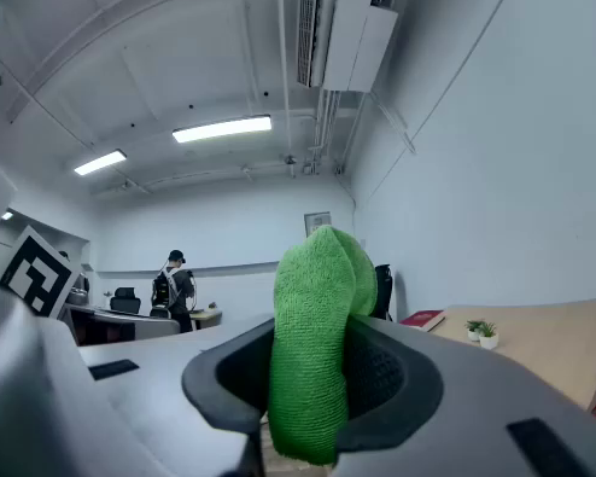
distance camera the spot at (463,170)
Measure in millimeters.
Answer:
859 millimeters from the camera.
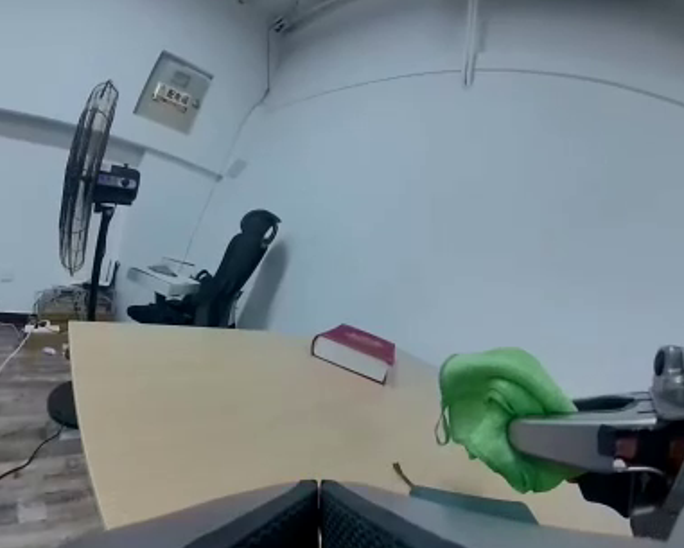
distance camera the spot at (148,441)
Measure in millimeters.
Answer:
167 millimeters from the camera.
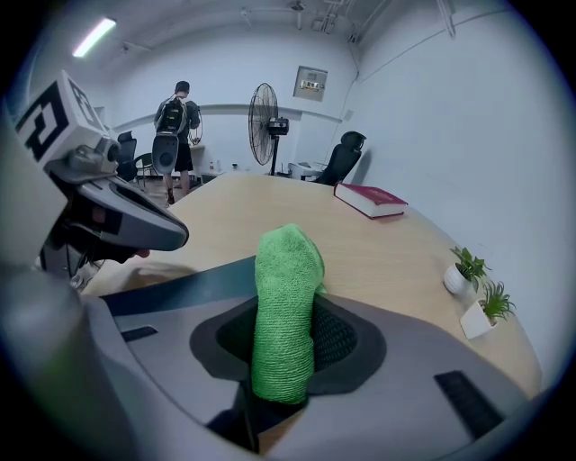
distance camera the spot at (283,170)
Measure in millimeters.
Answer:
2357 millimeters from the camera.
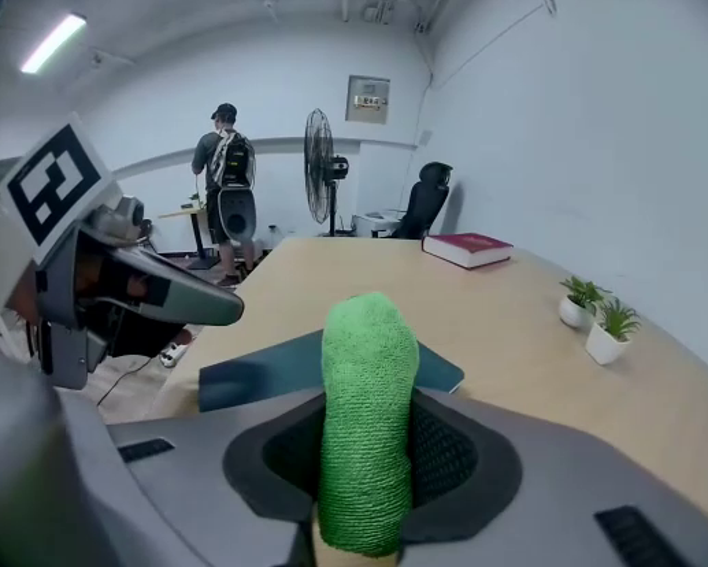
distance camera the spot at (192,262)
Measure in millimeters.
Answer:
2460 millimeters from the camera.
